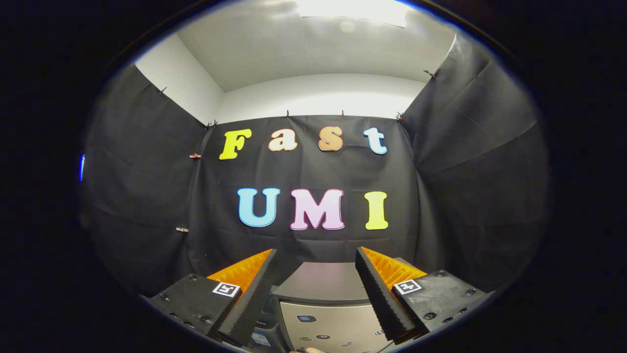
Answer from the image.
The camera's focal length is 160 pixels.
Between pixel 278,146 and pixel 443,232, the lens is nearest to pixel 443,232.
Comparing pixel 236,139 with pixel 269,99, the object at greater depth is pixel 269,99.
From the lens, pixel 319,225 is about 3 feet away.
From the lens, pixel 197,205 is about 3 feet away.
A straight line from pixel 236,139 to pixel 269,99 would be 3 feet long.
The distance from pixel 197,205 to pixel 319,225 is 3 feet.
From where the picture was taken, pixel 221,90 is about 6 feet away.
